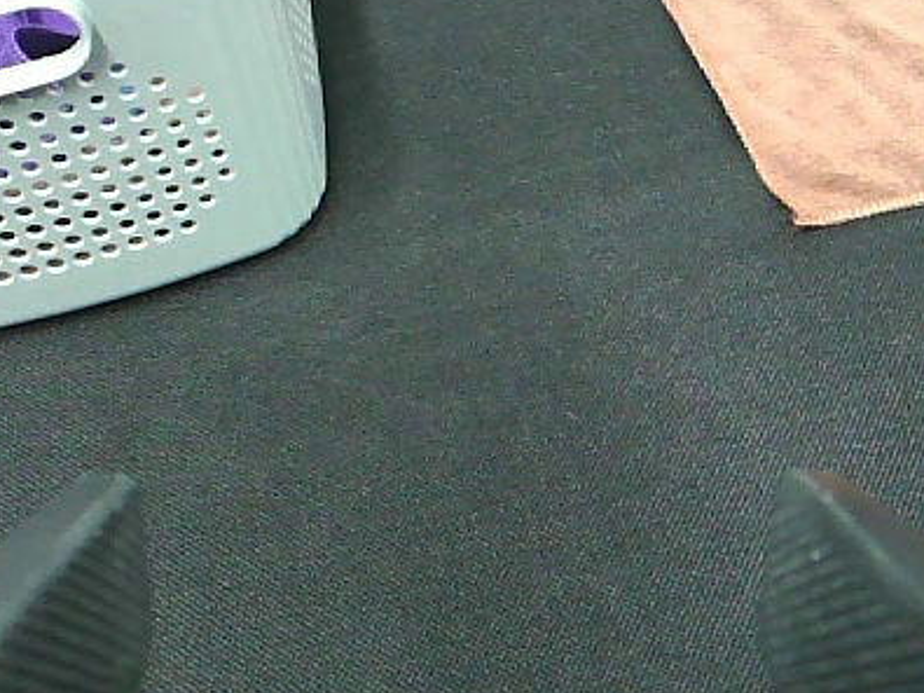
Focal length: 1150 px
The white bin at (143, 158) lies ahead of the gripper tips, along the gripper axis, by 304 mm.
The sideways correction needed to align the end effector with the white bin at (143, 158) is 108 mm left.
